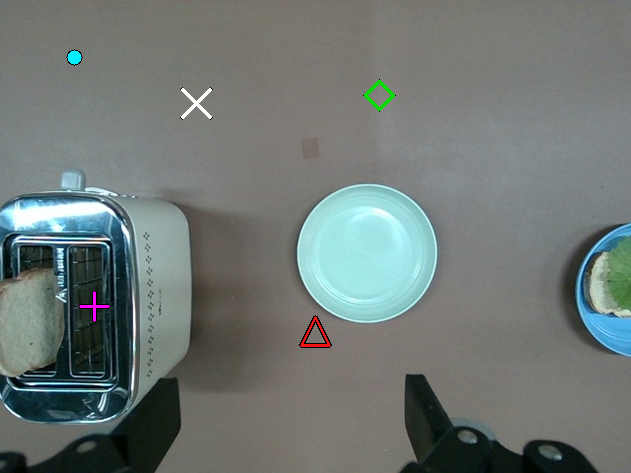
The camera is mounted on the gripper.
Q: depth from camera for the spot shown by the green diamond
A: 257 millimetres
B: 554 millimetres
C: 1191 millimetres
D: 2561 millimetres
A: B
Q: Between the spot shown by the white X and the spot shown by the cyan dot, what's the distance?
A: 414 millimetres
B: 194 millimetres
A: B
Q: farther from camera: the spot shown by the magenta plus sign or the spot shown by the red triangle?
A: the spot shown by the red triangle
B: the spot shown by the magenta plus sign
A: A
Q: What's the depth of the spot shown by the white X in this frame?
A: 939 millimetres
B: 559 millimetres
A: B
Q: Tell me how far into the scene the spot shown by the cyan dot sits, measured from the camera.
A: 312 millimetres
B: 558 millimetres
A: B
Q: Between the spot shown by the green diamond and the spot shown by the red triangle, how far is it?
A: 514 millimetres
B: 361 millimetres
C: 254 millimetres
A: B
